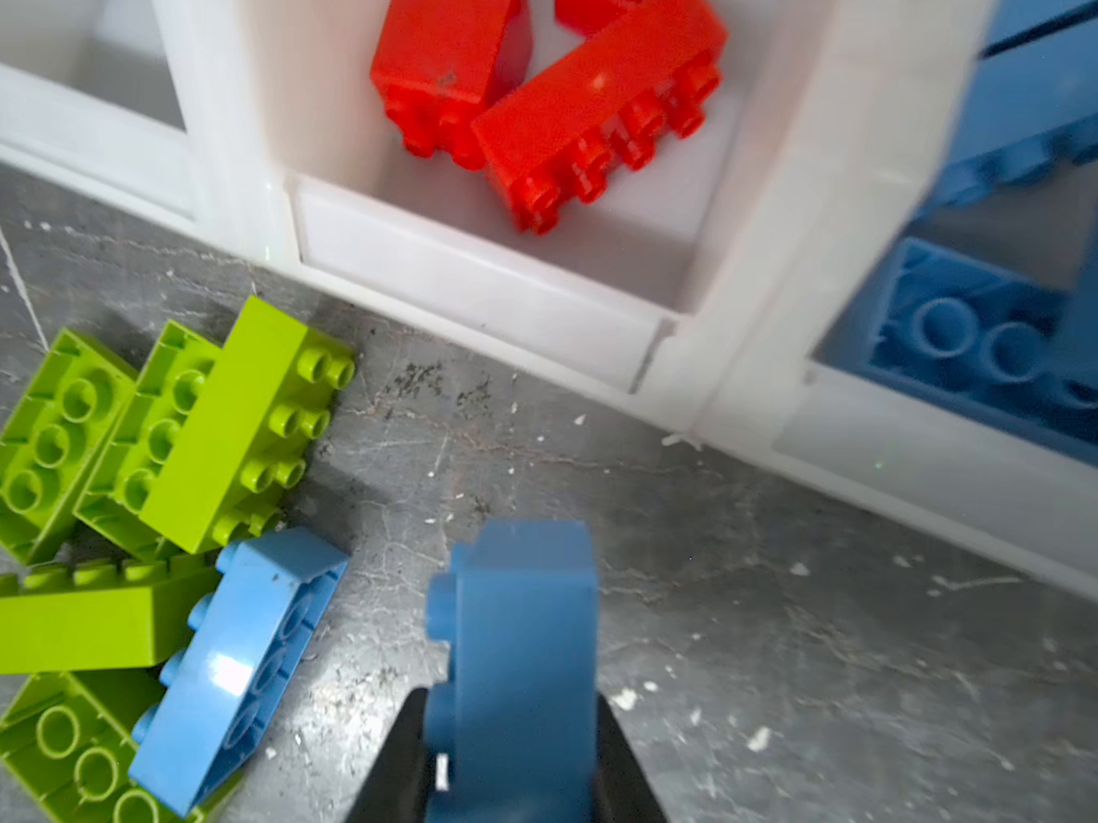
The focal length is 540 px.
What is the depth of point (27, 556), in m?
0.165
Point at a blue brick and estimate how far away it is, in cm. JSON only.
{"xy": [199, 732], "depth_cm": 13.7}
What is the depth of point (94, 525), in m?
0.163
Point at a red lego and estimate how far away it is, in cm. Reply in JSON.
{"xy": [628, 87], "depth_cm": 13.1}
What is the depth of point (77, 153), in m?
0.147
